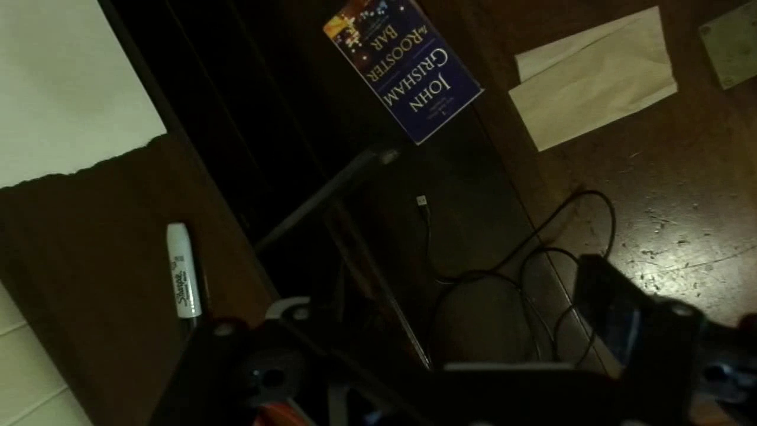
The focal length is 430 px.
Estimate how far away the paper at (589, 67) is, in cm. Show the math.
Actual size ~ 11.3 cm
Edge pixels: (578, 34), (609, 122)
Apparent size = sqrt((609 - 578)**2 + (122 - 34)**2) = 93 px
Depth = focal length * actual size / apparent size = 430 * 11.3 / 93 = 52.2 cm
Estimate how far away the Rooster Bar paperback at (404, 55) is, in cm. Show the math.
Actual size ~ 10.3 cm
Edge pixels: (369, 84), (436, 30)
Apparent size = sqrt((436 - 369)**2 + (84 - 30)**2) = 86 px
Depth = focal length * actual size / apparent size = 430 * 10.3 / 86 = 51.5 cm
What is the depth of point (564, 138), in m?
0.548
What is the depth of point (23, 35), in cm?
38.4
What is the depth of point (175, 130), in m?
0.374
